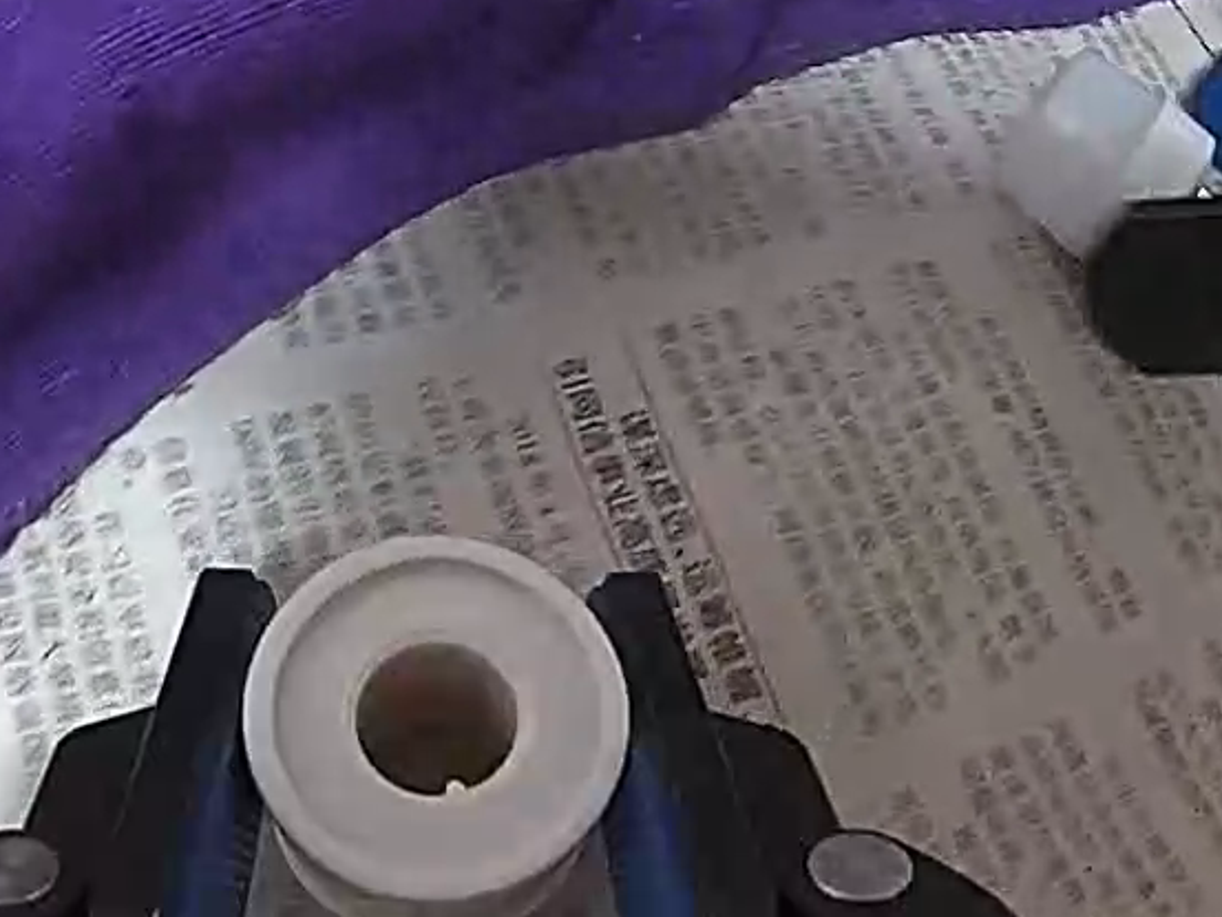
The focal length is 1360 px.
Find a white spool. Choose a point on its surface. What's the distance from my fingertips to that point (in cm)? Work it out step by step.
Where the fingertips would meet: at (424, 622), depth ≈ 13.1 cm
White spool: at (440, 714), depth ≈ 10.4 cm
Ahead = object depth - fingertip depth = 10.4 - 13.1 = -2.7 cm
Right of the fingertips ≈ 0.1 cm
Down from the fingertips ≈ 0.1 cm
Total distance = √(ahead² + right² + down²) = √((-2.7)² + 0.1² + 0.1²) = 2.7 cm
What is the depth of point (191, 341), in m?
0.139
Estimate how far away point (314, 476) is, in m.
0.136
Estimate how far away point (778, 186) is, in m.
0.161
